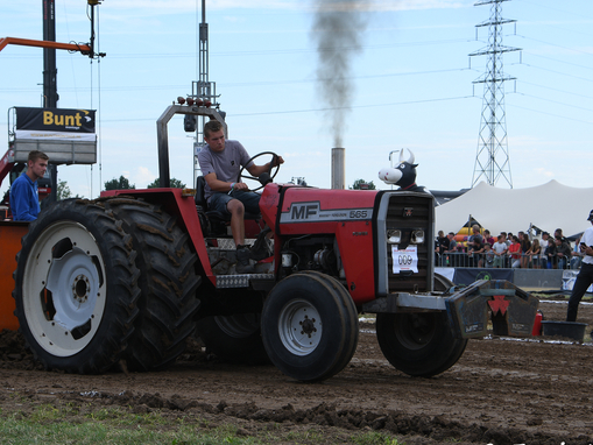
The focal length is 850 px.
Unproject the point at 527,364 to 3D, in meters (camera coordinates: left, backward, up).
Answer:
(-2.31, -8.50, -1.42)

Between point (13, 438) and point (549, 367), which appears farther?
point (549, 367)

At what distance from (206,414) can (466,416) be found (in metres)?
1.59

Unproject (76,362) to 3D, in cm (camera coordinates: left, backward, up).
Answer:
(188, -722, -120)

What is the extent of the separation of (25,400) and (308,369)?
211cm

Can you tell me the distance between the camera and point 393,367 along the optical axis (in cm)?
817

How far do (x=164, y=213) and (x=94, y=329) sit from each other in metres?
1.15

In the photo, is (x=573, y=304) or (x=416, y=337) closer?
(x=416, y=337)

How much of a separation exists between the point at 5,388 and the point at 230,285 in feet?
6.57

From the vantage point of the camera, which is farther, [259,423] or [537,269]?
[537,269]

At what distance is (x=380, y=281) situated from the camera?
6.70 meters

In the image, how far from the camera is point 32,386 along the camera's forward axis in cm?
636

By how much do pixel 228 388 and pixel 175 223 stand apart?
5.28 feet

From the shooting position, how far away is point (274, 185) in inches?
291

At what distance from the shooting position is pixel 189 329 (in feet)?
23.4

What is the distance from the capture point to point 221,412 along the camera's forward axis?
17.2 feet

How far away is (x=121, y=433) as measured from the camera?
445 cm

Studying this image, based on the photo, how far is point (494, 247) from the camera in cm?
2283

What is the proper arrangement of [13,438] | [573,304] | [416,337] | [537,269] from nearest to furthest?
[13,438]
[416,337]
[573,304]
[537,269]

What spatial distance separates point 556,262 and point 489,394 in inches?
631

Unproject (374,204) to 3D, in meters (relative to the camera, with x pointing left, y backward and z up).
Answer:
(-0.62, -6.77, 0.14)

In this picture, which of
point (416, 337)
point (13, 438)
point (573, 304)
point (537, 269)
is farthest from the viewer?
point (537, 269)

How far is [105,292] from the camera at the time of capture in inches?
281
